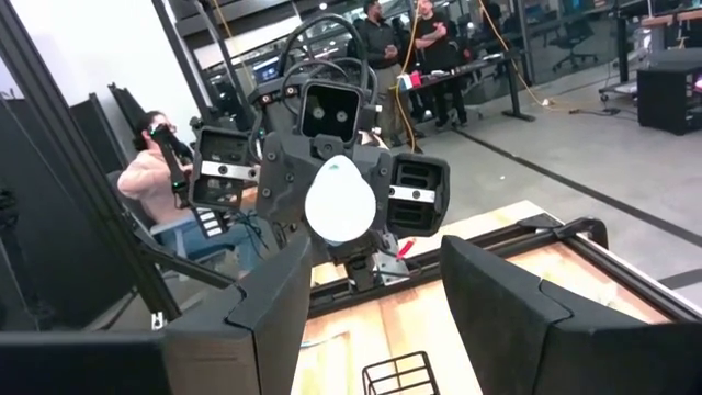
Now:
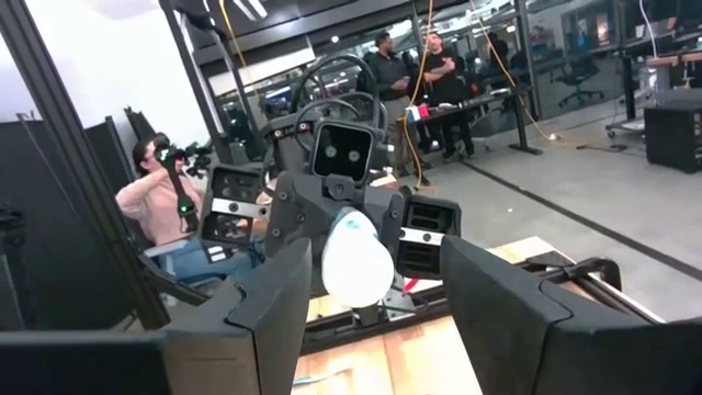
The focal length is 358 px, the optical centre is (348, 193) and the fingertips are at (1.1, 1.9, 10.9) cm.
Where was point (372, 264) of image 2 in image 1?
[359, 214]
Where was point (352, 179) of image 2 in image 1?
[341, 139]
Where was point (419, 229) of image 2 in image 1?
[408, 187]
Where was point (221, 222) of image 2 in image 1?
[212, 187]
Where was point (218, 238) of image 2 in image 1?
[210, 202]
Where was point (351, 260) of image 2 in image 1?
[339, 212]
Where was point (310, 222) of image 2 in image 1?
[300, 181]
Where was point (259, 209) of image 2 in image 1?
[248, 170]
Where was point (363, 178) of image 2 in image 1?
[352, 139]
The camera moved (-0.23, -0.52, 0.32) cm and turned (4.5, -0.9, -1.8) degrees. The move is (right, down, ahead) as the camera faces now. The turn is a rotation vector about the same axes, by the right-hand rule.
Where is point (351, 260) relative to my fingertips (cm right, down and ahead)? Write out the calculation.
In image 1: (339, 212)
Lens distortion: small
With the camera's turn undone = (339, 212) rotated by (-4.5, 0.9, 1.8) degrees = (344, 240)
Parallax in y = 240 − 260 = -20 px
Pixels from centre = 240 − 193 = 47 px
Depth = (focal length × move down − pixels from centre × move ahead) ÷ parallax = (358 × (-0.52) − 47 × 0.32) ÷ (-20) = (-186.16 − 15.04) ÷ (-20) = -201.2 ÷ (-20) = 10.1 cm
Right of the camera = (x − centre x) × depth ÷ focal length = (351 − 348) × 10.1 ÷ 358 = 0.1 cm
Down from the camera = (y − centre y) × depth ÷ focal length = (260 − 193) × 10.1 ÷ 358 = 1.9 cm
Offset = (right, down, depth) − fingertips = (0.1, 1.9, 10.1) − (1.1, 1.9, 10.9) = (-1.0, 0.0, -0.8) cm
Between the fingers? yes
